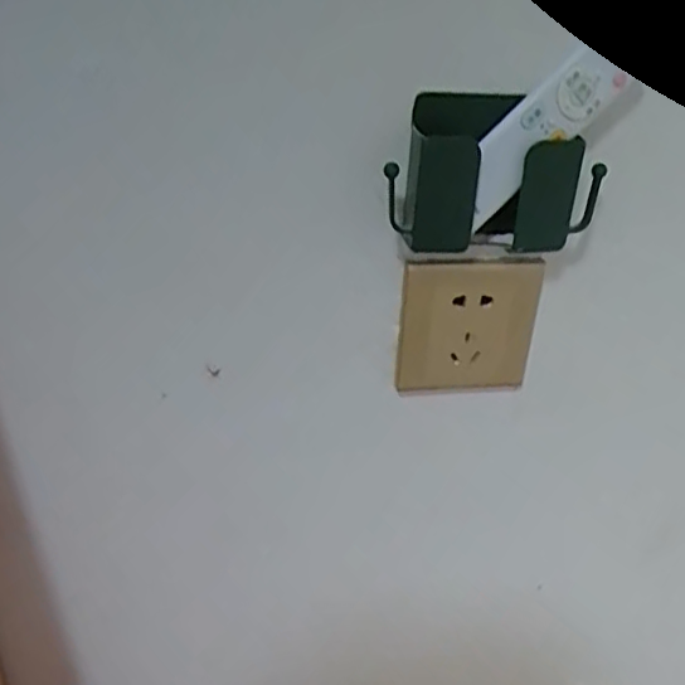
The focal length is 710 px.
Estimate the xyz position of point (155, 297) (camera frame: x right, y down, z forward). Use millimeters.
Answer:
(-127, -30, 486)

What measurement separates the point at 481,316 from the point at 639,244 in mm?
186

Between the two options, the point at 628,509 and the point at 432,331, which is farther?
the point at 628,509

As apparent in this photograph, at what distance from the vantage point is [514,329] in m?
0.451

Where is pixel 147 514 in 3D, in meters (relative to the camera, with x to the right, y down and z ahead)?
(-0.142, 0.125, 0.519)

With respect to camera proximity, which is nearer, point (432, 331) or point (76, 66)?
point (76, 66)

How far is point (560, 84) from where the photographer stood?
14.47 inches

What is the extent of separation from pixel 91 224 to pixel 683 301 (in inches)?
17.52

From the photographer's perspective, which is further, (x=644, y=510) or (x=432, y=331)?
(x=644, y=510)

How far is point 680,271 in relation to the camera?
1.834ft

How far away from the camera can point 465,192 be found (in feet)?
1.251

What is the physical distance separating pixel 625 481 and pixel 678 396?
0.084 m

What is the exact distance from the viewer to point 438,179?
377mm

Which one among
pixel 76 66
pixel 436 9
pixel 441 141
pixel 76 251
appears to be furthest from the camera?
pixel 436 9

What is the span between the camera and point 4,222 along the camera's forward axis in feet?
1.209

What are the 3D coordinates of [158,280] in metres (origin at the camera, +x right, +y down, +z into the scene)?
(-0.123, -0.042, 0.477)

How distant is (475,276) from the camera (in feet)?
1.415

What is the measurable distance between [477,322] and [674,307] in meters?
0.217

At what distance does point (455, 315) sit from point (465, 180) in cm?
9.3

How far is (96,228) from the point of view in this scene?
1.363 feet

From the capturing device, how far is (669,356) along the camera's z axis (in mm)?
580

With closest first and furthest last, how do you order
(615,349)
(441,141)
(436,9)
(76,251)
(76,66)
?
(76,66), (441,141), (76,251), (436,9), (615,349)

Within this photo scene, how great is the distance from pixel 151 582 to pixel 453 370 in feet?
0.908
